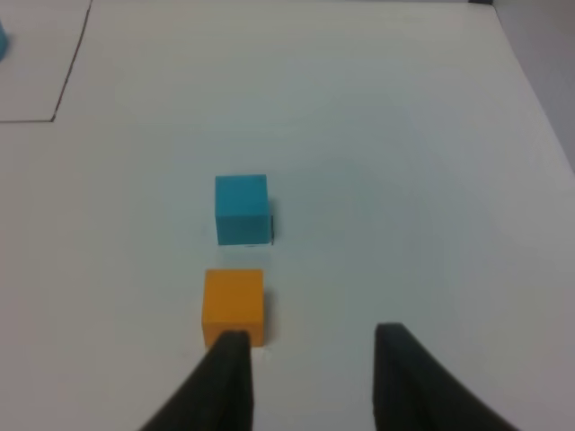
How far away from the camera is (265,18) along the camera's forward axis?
25.51 inches

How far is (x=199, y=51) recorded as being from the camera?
59.9 cm

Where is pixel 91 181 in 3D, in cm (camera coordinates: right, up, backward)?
(-16.7, 3.2, -46.7)

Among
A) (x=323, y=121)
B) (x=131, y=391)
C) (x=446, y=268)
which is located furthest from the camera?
(x=323, y=121)

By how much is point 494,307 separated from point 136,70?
0.417 meters

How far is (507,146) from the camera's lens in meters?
0.512

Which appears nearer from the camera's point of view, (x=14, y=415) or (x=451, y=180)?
(x=14, y=415)

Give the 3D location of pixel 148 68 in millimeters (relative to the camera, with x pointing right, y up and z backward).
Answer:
(-144, 159, -575)

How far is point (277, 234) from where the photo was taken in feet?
1.440

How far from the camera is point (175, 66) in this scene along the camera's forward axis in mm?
579

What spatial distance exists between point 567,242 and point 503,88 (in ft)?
0.666

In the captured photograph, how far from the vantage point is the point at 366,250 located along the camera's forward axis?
43.1cm

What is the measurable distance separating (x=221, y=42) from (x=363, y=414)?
43.4cm

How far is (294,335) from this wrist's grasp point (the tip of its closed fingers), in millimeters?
268

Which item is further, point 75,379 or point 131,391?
point 131,391

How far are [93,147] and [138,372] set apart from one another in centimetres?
22.6

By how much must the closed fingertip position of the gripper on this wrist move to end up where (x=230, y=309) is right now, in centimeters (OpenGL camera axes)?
(-4.0, -2.8, -23.3)

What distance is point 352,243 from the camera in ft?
1.426

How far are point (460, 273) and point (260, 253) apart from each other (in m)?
0.155

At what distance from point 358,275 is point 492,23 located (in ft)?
1.341

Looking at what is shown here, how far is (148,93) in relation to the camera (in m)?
0.548

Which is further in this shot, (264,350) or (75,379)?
(264,350)

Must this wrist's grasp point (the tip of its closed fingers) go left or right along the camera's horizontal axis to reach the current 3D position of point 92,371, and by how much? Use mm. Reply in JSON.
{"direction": "left", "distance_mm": 42}

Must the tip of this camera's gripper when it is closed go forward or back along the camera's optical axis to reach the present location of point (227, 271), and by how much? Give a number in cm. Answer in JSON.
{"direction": "forward", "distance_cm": 25.0}

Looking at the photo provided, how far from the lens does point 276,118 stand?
1.745 ft

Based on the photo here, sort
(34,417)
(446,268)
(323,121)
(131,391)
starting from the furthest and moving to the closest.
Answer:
(323,121)
(446,268)
(131,391)
(34,417)

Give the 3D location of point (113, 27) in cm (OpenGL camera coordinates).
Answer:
(-19.5, 21.8, -62.2)
